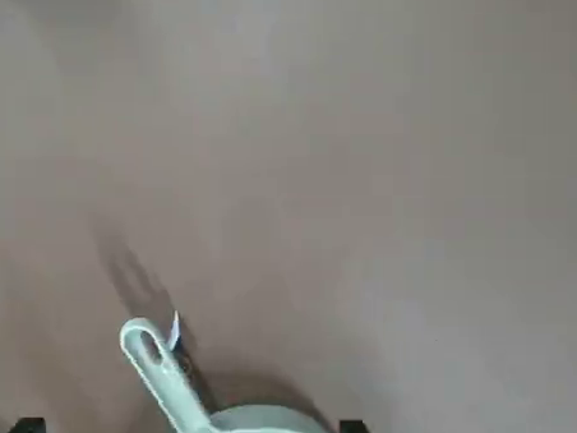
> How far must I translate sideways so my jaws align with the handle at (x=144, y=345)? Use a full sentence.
The off-center distance of the handle at (x=144, y=345) from the gripper centerline is 2.3 in to the left.
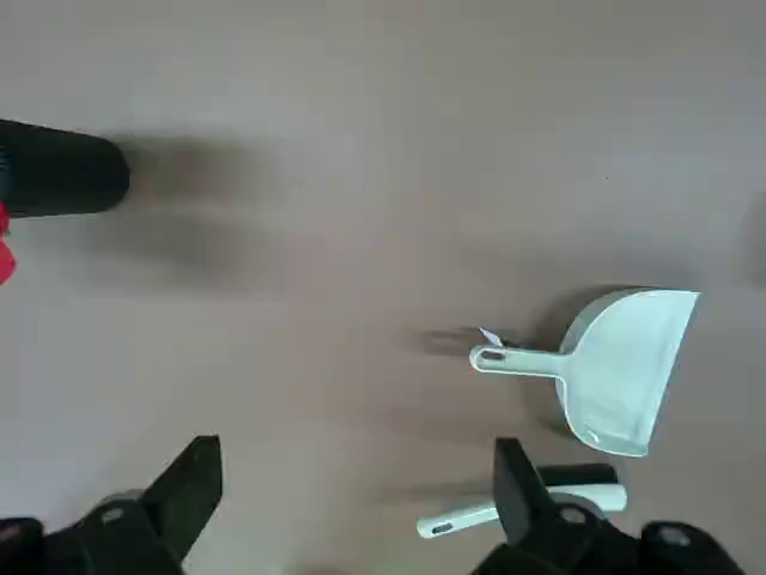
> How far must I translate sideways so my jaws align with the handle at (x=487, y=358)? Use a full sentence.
The off-center distance of the handle at (x=487, y=358) from the gripper centerline is 4.9 in to the right.
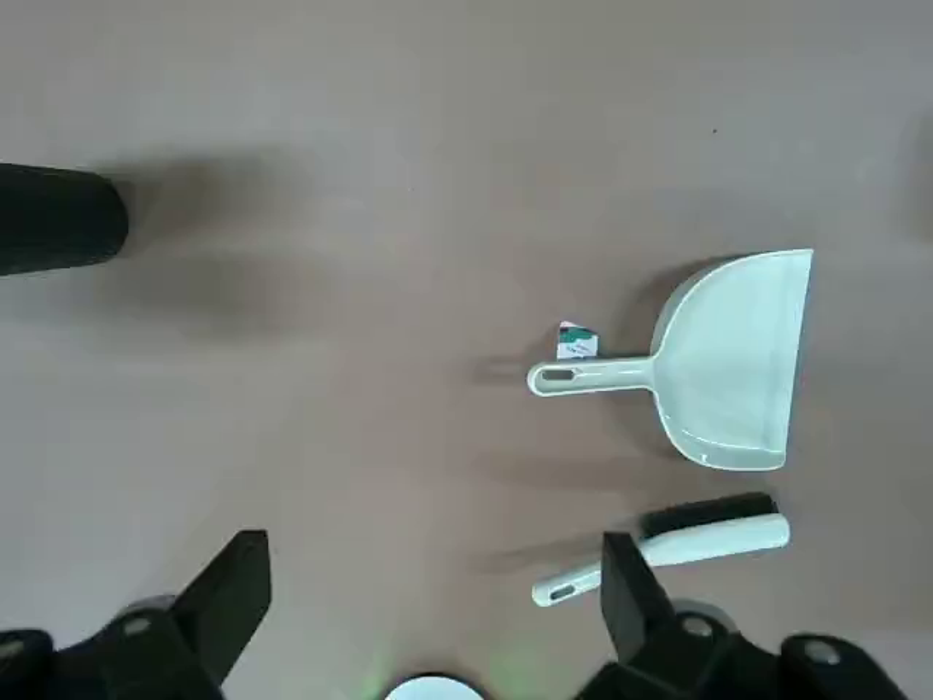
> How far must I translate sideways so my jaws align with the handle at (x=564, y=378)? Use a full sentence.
The off-center distance of the handle at (x=564, y=378) from the gripper centerline is 3.8 in to the right.
